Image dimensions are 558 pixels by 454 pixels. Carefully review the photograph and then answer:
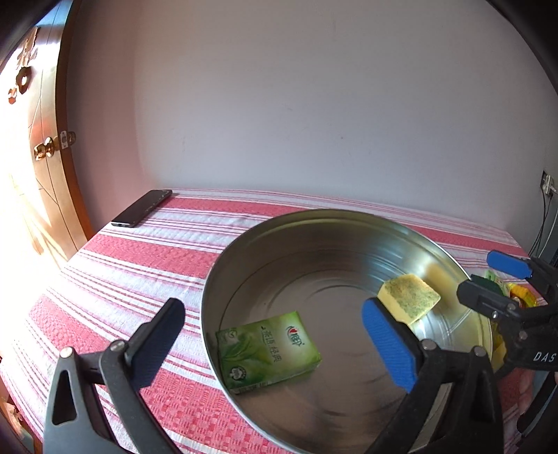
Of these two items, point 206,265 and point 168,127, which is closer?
point 206,265

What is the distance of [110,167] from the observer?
19.14 inches

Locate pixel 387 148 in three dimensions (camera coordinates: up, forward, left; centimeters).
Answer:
(19.5, 38.0, -24.8)

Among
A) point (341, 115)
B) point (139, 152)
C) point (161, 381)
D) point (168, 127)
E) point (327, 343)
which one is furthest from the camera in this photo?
point (139, 152)

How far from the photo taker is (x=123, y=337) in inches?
6.32

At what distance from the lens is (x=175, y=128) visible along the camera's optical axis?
41.7 cm

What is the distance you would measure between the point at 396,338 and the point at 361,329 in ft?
0.414

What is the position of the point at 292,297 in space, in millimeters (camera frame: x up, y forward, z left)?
(-61, 218, -21)

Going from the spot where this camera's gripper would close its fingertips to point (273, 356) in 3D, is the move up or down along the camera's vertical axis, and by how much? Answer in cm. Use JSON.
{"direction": "down", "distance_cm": 4.9}

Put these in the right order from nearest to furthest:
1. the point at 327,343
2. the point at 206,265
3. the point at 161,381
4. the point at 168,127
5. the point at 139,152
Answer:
the point at 161,381 < the point at 327,343 < the point at 206,265 < the point at 168,127 < the point at 139,152

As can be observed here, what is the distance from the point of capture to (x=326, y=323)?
0.628 feet

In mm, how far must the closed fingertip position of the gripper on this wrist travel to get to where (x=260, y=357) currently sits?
50

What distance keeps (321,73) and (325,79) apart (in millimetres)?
15

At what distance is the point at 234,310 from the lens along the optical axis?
0.632 feet

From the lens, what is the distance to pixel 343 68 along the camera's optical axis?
303 millimetres

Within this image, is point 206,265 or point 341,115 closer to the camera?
point 206,265

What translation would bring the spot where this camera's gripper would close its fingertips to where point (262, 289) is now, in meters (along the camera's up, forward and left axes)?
(-0.018, 0.089, 0.011)

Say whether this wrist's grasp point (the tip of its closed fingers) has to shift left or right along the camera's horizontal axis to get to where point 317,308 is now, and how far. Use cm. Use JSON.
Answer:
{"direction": "right", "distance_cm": 4.6}

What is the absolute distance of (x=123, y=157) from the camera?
46.5 cm

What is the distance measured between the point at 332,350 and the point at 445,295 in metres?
0.149

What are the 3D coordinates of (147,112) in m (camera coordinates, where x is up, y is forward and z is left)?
(0.315, 0.394, 0.312)

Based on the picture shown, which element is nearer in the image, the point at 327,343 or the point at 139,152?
the point at 327,343

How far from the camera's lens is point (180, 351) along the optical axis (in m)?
0.161

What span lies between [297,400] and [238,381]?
0.051 metres

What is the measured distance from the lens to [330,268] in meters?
0.253

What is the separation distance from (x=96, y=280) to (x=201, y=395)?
0.724 ft

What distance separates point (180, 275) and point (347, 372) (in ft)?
0.697
